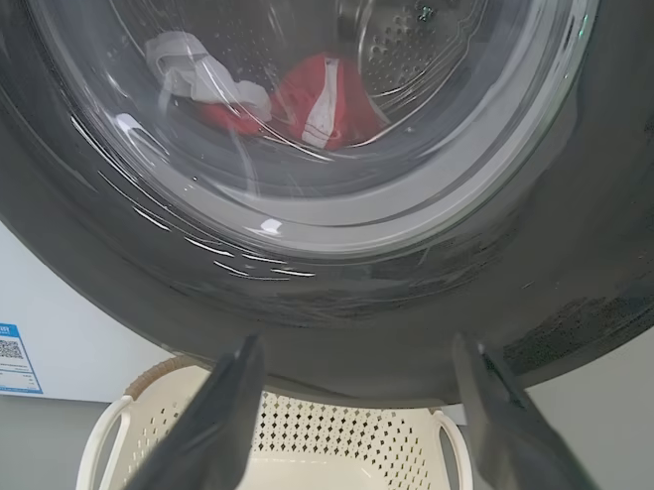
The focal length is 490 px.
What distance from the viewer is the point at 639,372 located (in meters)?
0.690

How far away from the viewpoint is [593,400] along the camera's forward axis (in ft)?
2.089

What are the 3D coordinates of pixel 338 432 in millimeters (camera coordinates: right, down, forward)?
(13, 203, 507)

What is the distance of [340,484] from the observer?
498 mm

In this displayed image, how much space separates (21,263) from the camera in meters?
0.411

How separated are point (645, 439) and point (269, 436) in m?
0.499

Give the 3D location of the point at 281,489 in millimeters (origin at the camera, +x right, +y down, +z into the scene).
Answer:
(-47, 253, 488)

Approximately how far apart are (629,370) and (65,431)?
30.05 inches

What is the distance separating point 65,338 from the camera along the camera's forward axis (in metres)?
0.467

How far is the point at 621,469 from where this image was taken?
55.0 centimetres

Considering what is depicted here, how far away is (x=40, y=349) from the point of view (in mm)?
479

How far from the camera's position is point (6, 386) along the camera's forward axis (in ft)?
1.692

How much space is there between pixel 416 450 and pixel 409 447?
0.012 meters

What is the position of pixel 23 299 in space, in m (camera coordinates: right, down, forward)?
(-0.263, 0.048, 0.435)

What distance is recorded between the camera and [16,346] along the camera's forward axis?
47.5 centimetres
